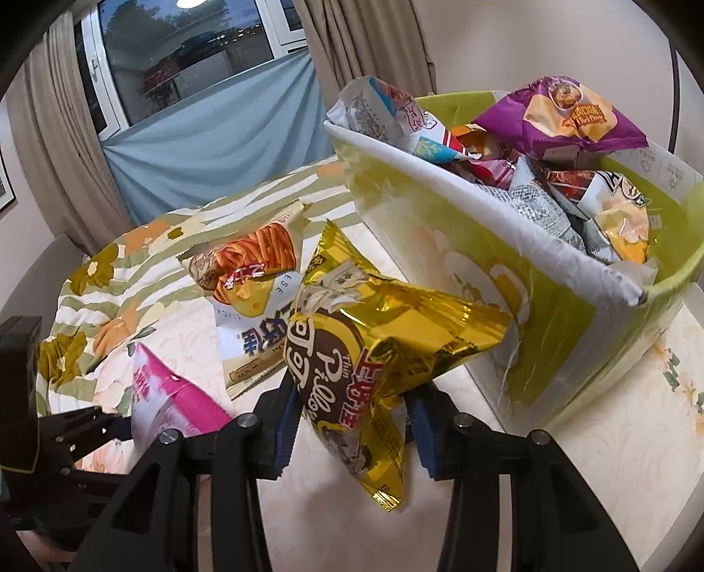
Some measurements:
Judging from the image, how far is the spot at (226,113) from the spot at (220,388) in mm? No need to be exact.
Answer: 1429 mm
Compared to the spot at (272,368), how much farther from the lens is the spot at (297,86) in mm? No need to be exact.
Answer: 844 mm
Measure the spot at (249,104) to the spot at (272,368), straight line. In mm, please. No need to be exact.
Answer: 1430 mm
Farther one, the spot at (233,114) or the spot at (220,388)?
Answer: The spot at (233,114)
what depth is the spot at (226,113) at
In mm, please. No need to be exact.
Answer: 1031 mm
